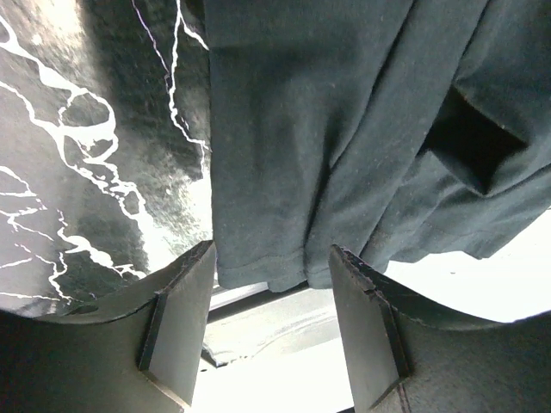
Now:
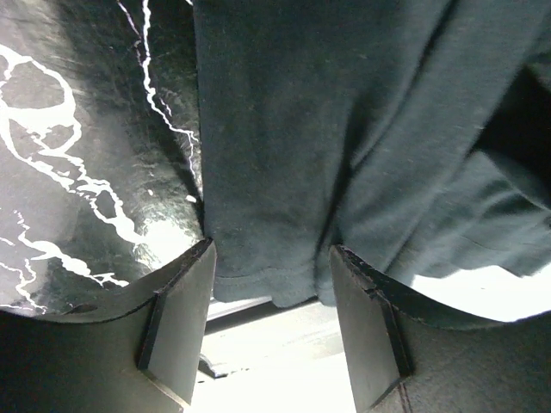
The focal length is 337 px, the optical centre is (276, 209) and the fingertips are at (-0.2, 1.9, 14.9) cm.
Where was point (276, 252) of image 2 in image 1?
[271, 241]
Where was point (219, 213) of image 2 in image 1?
[225, 210]
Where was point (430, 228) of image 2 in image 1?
[395, 215]
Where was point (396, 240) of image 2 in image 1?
[369, 225]
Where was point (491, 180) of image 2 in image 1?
[443, 174]
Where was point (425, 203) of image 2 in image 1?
[390, 194]
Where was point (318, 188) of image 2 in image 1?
[304, 184]
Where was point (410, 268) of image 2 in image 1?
[382, 249]
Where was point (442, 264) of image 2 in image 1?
[412, 249]
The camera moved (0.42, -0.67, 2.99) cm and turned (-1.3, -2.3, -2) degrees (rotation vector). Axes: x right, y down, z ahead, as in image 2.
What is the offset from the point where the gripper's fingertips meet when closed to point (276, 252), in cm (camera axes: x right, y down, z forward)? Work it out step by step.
In image 1: (271, 241)
Lens distortion: small
With the camera's turn undone = (271, 241) rotated by (1.3, 2.3, 2) degrees = (284, 233)
Parallax in y = 233 - 252 = -19 px
Pixels from centre = 233 - 209 = 24 px
Depth = (focal length * move down - pixels from centre * move ahead) / parallax = (337 * (-0.67) - 24 * 2.99) / (-19) = (-225.79 - 71.76) / (-19) = -297.55 / (-19) = 15.7 cm
Right of the camera = (x - centre x) * depth / focal length = (276 - 276) * 15.7 / 337 = 0.0 cm
Down from the camera = (y - centre y) * depth / focal length = (252 - 209) * 15.7 / 337 = 2.0 cm
From the fingertips = (right, down, depth) - fingertips = (0.0, 2.0, 15.7) - (-0.2, 1.9, 14.9) = (0.2, 0.1, 0.8) cm
Between the fingers? yes
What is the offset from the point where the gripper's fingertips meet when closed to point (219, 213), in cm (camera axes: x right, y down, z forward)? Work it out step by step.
In image 1: (225, 210)
Lens distortion: small
With the camera's turn undone = (225, 210) rotated by (1.3, 2.3, 2) degrees = (239, 201)
Parallax in x = 239 - 219 = 20 px
Pixels from centre = 239 - 276 = -37 px
Depth = (focal length * move right - pixels from centre * move ahead) / parallax = (337 * 0.42 - (-37) * 2.99) / 20 = (141.54 - (-110.63)) / 20 = 252.17 / 20 = 12.6 cm
Right of the camera = (x - centre x) * depth / focal length = (219 - 276) * 12.6 / 337 = -2.1 cm
Down from the camera = (y - centre y) * depth / focal length = (213 - 209) * 12.6 / 337 = 0.1 cm
From the fingertips = (right, down, depth) - fingertips = (-2.1, 0.1, 12.6) - (-0.2, 1.9, 14.9) = (-1.9, -1.8, -2.3) cm
Between the fingers? no
